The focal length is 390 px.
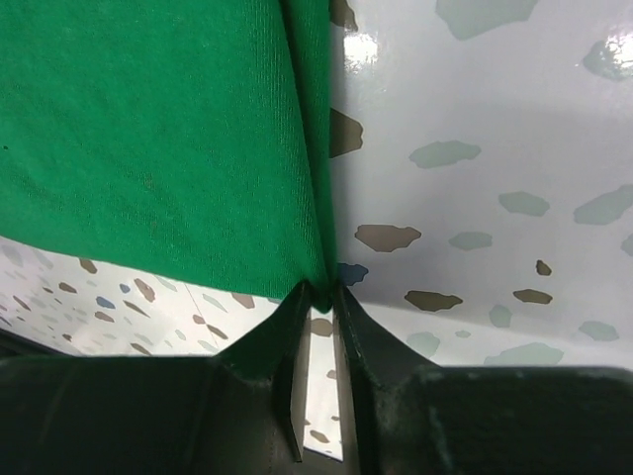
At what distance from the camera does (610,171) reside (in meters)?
0.084

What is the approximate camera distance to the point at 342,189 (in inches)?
4.53

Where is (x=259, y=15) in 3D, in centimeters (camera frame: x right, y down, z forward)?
(-1.4, -4.8, 8.1)

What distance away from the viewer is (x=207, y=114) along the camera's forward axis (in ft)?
0.342

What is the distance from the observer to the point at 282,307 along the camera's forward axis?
0.114m

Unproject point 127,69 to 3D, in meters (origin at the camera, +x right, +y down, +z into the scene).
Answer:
(-0.053, -0.047, 0.104)

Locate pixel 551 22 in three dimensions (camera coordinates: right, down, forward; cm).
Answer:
(4.2, -4.1, 7.0)

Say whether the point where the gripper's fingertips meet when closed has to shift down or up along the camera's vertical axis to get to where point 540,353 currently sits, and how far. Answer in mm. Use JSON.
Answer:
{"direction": "down", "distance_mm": 20}

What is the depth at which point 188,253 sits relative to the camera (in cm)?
15.0

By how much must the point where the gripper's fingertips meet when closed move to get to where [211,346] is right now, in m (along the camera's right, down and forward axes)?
(-0.068, 0.045, 0.087)

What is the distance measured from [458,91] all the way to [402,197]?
0.033 metres

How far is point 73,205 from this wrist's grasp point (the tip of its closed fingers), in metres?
0.104

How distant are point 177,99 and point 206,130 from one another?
0.011m

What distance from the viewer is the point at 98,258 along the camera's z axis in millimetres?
175

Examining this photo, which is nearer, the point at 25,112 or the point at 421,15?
the point at 421,15

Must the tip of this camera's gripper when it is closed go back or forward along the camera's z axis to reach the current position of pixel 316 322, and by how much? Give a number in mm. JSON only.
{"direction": "forward", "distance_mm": 22}

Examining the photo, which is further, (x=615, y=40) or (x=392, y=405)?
(x=615, y=40)

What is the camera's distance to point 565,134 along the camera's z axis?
0.270 feet

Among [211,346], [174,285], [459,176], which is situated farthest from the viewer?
[211,346]

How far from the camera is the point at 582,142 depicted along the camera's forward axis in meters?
0.082

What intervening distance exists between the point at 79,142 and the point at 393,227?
10.9cm

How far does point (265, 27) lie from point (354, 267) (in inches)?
3.19

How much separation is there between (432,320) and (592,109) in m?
0.086

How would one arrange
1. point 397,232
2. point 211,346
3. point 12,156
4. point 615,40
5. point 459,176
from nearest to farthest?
point 615,40
point 459,176
point 397,232
point 12,156
point 211,346

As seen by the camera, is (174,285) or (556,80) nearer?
(556,80)

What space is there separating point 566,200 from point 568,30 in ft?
0.126

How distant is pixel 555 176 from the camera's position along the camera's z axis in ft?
0.294
